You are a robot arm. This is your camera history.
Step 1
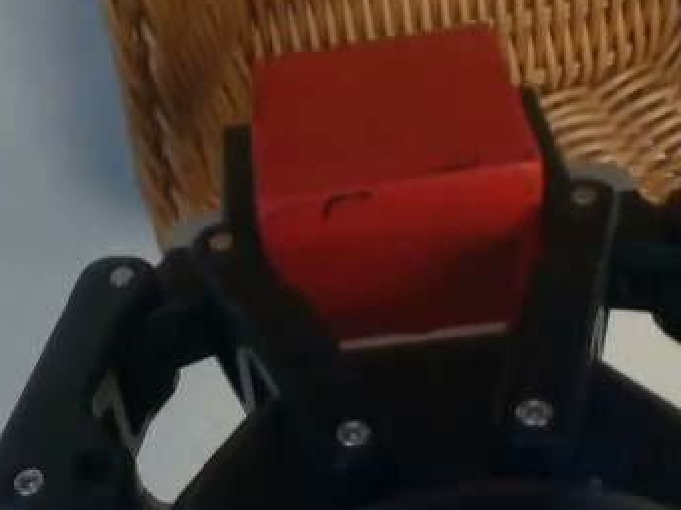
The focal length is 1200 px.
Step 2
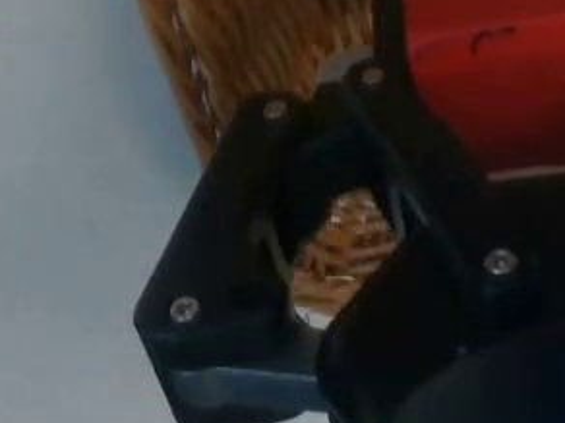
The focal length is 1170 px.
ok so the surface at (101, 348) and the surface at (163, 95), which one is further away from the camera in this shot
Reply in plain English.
The surface at (101, 348) is deeper.
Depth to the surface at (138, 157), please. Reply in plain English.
The depth is 382 millimeters.
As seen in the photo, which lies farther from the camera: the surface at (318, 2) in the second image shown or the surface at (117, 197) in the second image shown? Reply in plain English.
Farther: the surface at (117, 197) in the second image shown
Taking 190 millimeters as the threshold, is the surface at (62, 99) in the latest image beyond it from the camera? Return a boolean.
True
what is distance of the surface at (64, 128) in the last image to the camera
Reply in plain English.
I'd estimate 374 millimeters.
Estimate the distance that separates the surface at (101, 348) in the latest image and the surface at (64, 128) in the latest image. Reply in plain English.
Approximately 104 millimeters.
